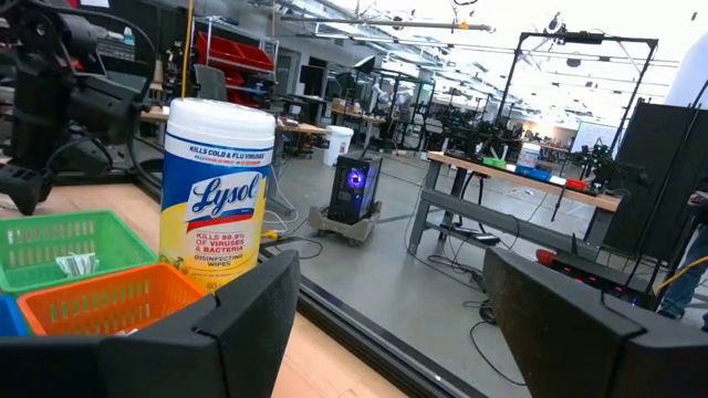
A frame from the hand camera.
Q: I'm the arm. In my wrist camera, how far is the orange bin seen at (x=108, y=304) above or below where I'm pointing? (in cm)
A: down: 14 cm
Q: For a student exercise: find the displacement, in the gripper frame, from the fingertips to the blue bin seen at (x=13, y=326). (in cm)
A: left: 26 cm, down: 12 cm, forward: 11 cm
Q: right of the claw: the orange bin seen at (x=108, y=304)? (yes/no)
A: no
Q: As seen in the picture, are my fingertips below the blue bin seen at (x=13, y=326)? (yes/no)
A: no
